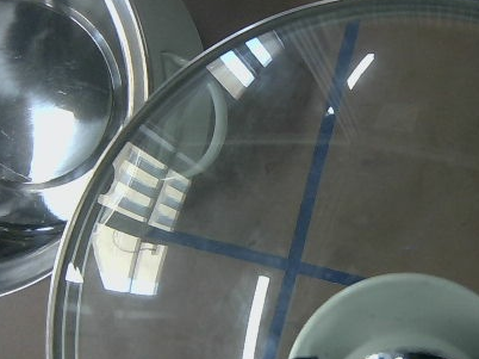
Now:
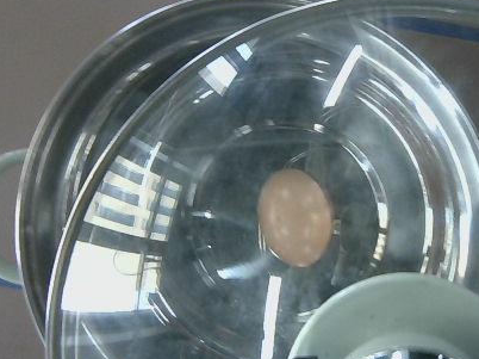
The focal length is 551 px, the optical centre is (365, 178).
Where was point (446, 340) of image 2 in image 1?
moved
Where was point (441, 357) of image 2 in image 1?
moved
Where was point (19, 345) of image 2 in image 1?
out of view
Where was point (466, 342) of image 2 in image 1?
moved
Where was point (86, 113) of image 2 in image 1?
out of view
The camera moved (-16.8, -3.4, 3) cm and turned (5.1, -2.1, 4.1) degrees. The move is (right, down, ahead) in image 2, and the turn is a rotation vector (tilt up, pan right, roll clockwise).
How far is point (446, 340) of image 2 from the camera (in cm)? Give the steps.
In image 1: it moved, so can't triangulate
Depth by eye ≈ 15.5 cm
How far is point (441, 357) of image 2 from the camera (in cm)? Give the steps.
In image 1: it moved, so can't triangulate
Depth by eye ≈ 13.8 cm
